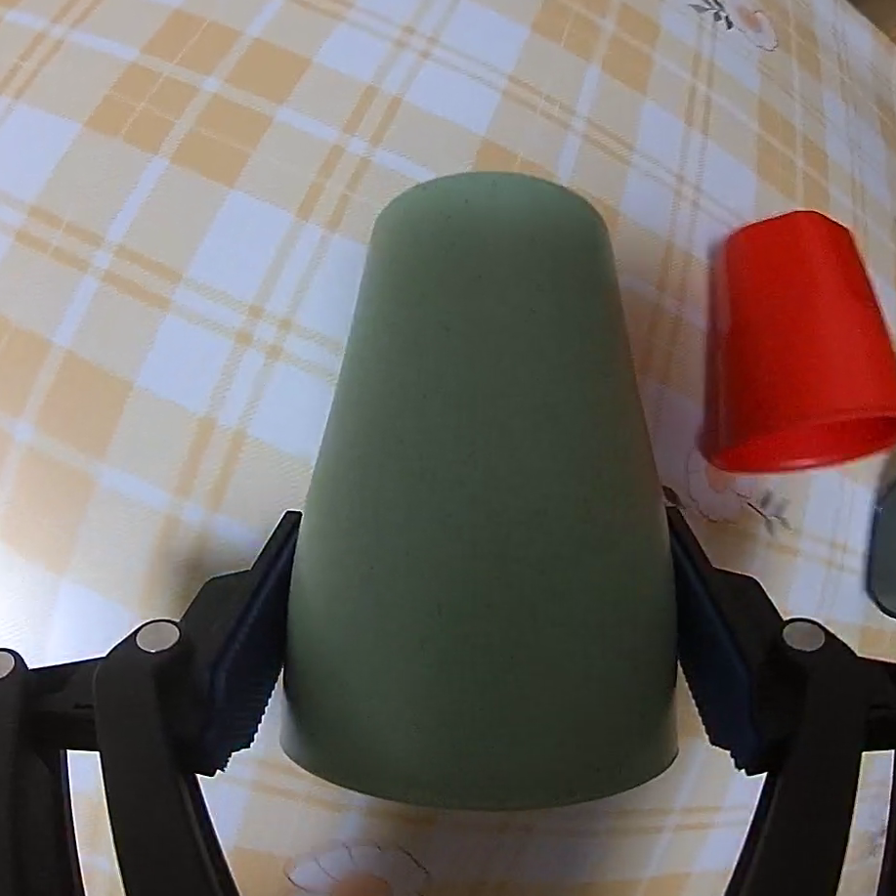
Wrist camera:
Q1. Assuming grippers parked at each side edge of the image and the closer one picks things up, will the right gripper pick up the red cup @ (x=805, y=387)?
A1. yes

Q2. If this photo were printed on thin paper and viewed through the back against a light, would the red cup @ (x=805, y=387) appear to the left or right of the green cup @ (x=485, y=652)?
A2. left

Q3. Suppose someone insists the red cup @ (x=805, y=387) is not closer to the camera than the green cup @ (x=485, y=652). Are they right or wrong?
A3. right

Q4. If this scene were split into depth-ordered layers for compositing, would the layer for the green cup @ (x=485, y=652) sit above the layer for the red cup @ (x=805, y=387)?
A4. yes

